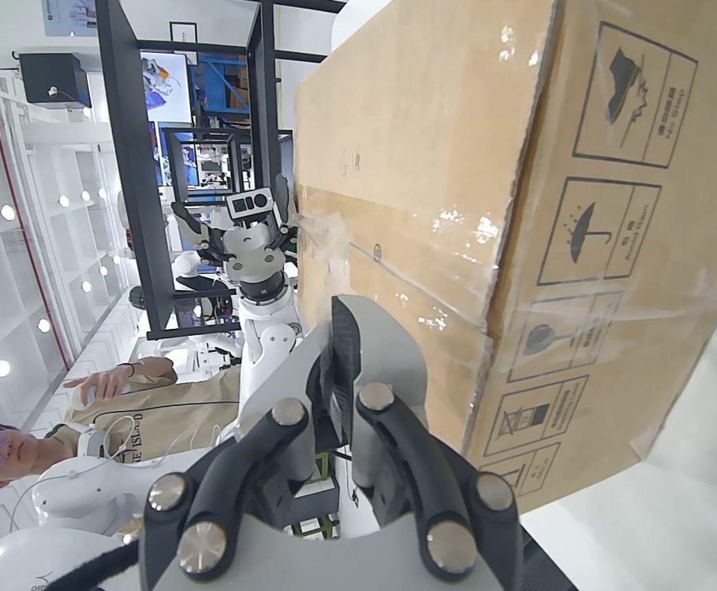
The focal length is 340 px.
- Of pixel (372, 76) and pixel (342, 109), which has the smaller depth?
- Pixel (372, 76)
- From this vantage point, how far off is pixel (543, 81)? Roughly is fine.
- Approx. 0.09 metres
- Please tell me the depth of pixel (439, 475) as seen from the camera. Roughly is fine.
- Approx. 0.07 metres
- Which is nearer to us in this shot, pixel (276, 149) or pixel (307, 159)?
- Pixel (307, 159)
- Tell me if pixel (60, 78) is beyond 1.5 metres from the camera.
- Yes
